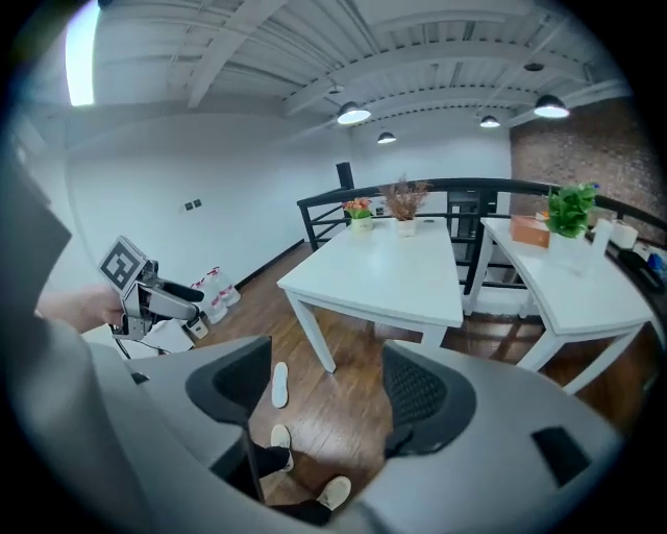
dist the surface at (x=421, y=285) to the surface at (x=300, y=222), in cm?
343.5

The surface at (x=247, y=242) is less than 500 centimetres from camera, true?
yes

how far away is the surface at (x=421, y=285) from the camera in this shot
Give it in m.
0.426

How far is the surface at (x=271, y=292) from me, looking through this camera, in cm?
218.5

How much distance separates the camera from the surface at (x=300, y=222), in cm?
355.0

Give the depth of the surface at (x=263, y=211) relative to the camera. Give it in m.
2.690

